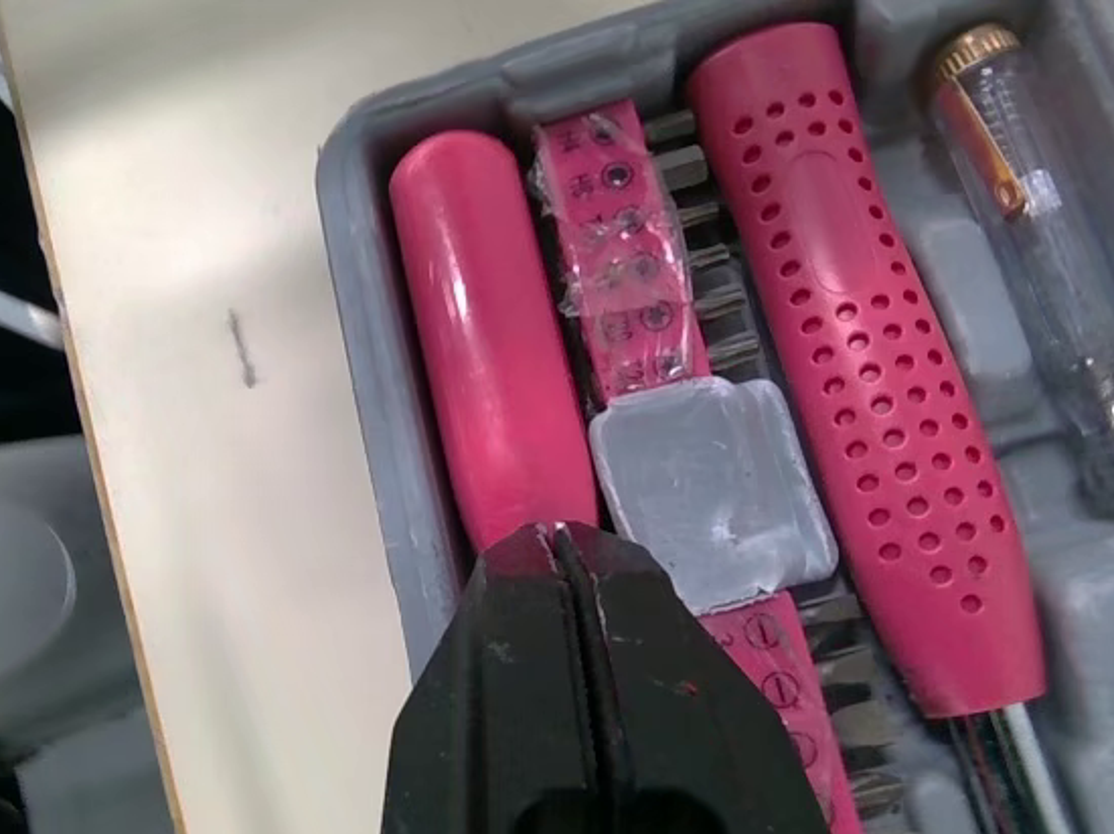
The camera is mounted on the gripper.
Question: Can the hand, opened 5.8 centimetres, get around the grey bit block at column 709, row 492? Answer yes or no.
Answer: Yes

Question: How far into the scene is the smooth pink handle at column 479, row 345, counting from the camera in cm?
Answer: 11.4

